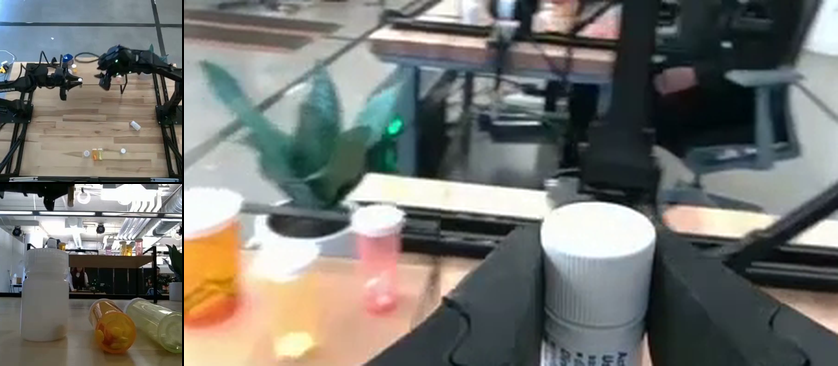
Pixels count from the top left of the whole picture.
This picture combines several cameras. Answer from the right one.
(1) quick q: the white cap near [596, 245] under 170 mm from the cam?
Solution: Yes.
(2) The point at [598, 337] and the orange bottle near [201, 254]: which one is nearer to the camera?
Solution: The point at [598, 337].
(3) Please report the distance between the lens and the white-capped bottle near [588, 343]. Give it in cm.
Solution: 9.2 cm.
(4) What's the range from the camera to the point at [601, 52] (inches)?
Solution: 66.8 in.
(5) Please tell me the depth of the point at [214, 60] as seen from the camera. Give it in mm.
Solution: 4099 mm.
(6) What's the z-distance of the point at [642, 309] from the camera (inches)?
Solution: 3.8 in.
